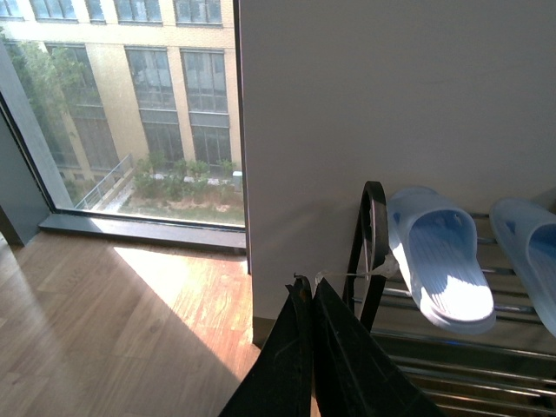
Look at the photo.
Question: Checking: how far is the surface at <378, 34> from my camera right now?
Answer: The surface at <378, 34> sits about 405mm away.

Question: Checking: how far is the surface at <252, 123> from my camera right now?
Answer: The surface at <252, 123> sits about 495mm away.

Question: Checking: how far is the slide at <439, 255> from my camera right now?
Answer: The slide at <439, 255> sits about 413mm away.

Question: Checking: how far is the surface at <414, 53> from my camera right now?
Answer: The surface at <414, 53> sits about 412mm away.

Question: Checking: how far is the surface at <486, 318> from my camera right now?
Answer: The surface at <486, 318> sits about 353mm away.

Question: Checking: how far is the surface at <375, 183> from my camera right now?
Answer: The surface at <375, 183> sits about 457mm away.

